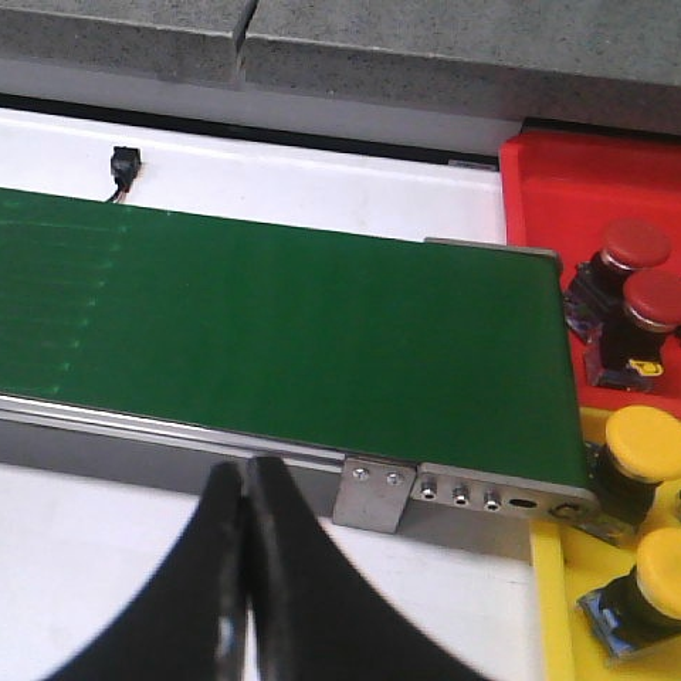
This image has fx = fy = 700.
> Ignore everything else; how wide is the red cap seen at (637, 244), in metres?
about 0.035 metres
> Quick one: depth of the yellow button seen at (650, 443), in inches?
about 12.5 inches
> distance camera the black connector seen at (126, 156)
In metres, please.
about 0.554 metres
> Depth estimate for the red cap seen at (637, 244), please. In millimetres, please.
about 402 millimetres
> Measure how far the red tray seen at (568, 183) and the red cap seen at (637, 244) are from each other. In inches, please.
about 6.5 inches
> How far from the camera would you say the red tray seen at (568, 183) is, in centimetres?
about 55.0 centimetres
